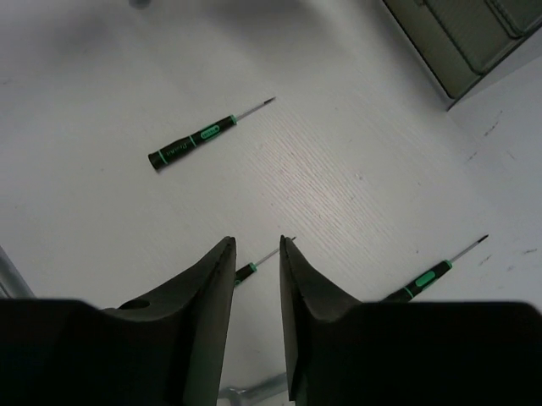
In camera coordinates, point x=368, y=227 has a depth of 33.1 cm.
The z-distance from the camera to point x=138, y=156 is 35.6 cm.
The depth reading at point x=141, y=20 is 38.0 cm.
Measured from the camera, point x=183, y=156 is 35.2 cm away.
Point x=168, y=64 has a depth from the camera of 37.0 cm.
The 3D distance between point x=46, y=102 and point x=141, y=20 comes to 14.3 cm.
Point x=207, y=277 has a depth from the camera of 9.6 cm.
